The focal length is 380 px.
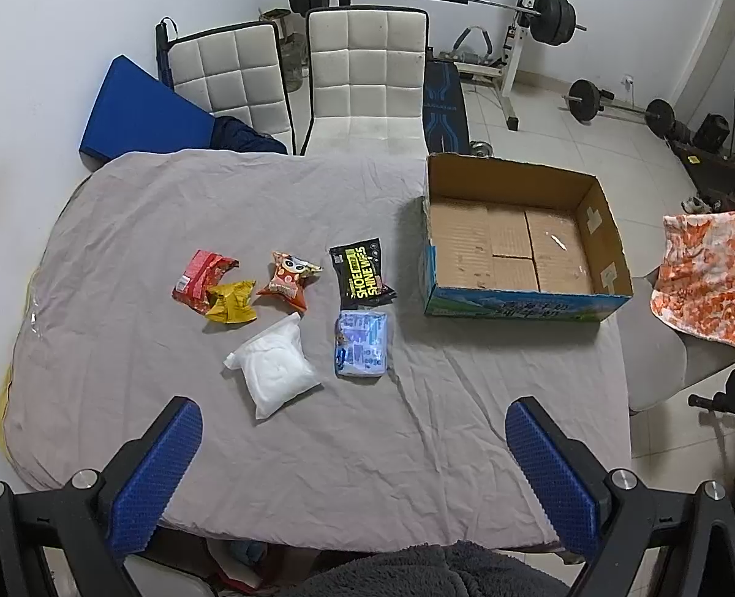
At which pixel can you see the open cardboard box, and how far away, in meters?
[516,240], 0.667 meters

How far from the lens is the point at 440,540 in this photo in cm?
44.3

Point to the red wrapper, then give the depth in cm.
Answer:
(198,281), 59.0 cm

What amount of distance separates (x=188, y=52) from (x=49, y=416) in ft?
3.669

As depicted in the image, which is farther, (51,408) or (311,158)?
(311,158)

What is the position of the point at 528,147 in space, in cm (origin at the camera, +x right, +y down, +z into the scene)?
(92.8, -85.3, 189.3)

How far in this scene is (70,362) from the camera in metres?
0.520

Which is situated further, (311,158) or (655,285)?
(655,285)

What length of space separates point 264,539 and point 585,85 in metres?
2.767

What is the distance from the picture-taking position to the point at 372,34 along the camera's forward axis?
1.024m

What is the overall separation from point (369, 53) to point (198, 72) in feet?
1.905

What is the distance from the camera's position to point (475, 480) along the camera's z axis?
0.484 m

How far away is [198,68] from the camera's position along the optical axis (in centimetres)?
98.5

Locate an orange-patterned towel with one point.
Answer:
[719,278]

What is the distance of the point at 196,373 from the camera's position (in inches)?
21.23

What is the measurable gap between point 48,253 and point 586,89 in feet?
9.253

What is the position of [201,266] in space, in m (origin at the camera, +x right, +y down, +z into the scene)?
(-0.286, -0.054, 0.604)

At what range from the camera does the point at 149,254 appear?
0.632m

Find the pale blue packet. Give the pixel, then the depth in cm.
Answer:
[362,343], 54.1 cm

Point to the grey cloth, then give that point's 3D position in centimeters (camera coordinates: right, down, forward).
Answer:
(350,437), at (-2.3, 19.7, 50.9)

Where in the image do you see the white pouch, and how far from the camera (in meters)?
(273, 366), 0.500 meters

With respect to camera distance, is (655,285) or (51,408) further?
(655,285)

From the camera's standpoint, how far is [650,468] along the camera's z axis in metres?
1.112
